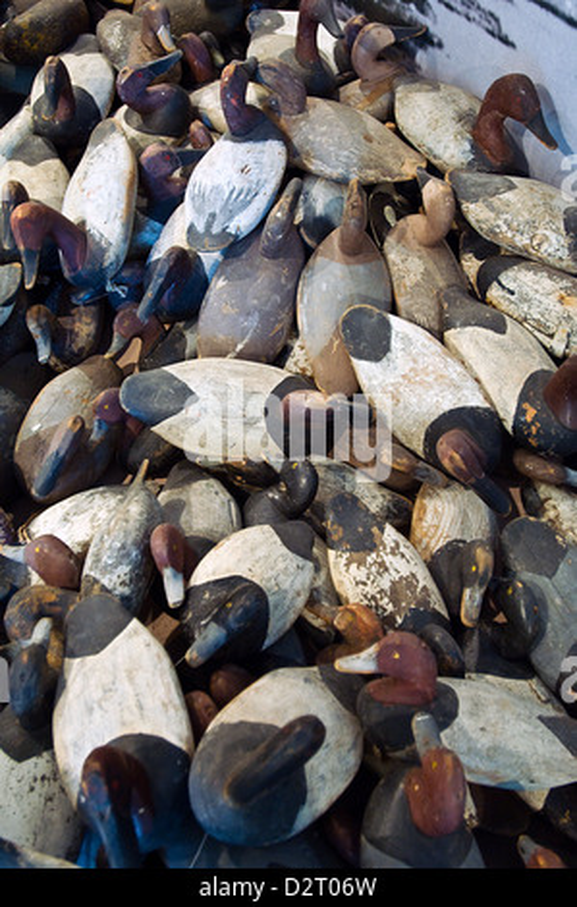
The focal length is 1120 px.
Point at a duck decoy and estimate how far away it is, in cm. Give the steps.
Location: (122, 734)
Edges: (99, 595), (141, 863)
Apparent span = sqrt((141 - 99)**2 + (863 - 595)**2) = 271 px
Physical span ~ 33.0 cm
Distance from the camera = focal length * physical span / apparent span = 1120 * 33.0 / 271 = 136.4 cm
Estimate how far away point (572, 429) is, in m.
1.621
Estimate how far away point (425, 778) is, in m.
1.299
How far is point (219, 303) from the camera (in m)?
1.806
